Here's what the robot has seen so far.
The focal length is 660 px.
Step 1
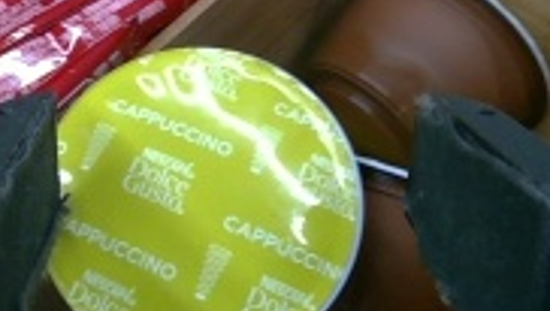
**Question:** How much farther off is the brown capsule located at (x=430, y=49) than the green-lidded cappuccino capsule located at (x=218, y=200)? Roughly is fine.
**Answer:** By about 3 cm.

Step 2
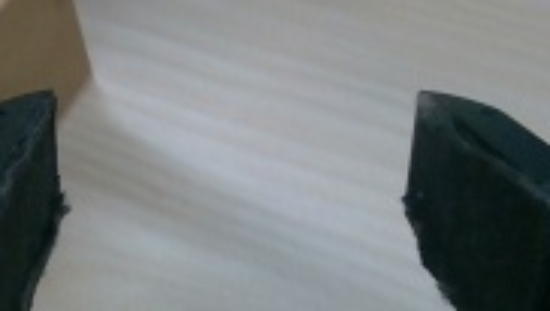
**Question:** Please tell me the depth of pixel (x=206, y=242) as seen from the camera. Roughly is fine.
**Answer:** Around 23 cm.

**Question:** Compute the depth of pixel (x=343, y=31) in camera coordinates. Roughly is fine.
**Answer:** 28 cm.

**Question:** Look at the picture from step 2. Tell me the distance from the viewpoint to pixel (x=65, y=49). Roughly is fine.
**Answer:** About 23 cm from the camera.

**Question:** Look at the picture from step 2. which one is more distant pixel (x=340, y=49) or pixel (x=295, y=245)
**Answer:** Pixel (x=340, y=49) is farther.

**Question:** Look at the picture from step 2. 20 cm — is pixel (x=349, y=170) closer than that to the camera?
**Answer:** Nope.

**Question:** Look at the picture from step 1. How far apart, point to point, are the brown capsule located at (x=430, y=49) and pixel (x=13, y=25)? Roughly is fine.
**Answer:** Around 9 cm.

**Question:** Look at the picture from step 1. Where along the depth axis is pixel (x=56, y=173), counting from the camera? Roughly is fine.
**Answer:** Around 9 cm.

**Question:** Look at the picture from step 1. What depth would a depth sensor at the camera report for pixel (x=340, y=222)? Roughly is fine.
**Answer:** Approximately 11 cm.

